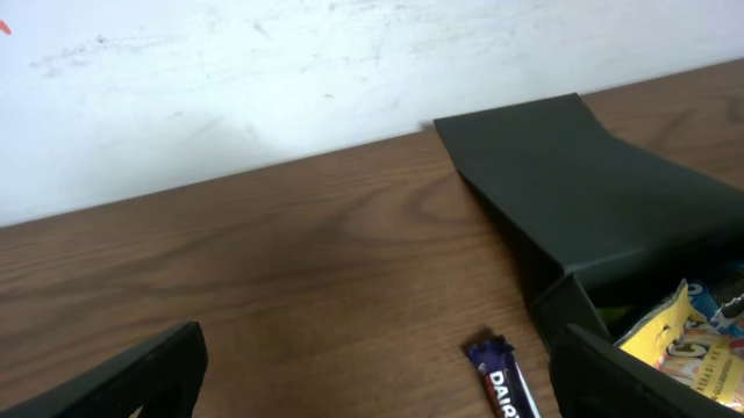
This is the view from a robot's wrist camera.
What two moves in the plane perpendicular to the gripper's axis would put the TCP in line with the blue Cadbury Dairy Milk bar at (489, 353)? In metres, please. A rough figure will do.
Right 0.09 m, then down 0.16 m.
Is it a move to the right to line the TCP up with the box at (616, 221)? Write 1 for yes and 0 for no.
1
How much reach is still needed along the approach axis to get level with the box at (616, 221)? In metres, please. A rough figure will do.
0.21 m.
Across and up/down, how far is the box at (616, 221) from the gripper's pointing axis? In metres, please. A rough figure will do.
Right 0.20 m, then down 0.07 m.
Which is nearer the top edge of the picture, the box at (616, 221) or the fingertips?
The box at (616, 221).
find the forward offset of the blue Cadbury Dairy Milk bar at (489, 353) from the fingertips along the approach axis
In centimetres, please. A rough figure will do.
15 cm.
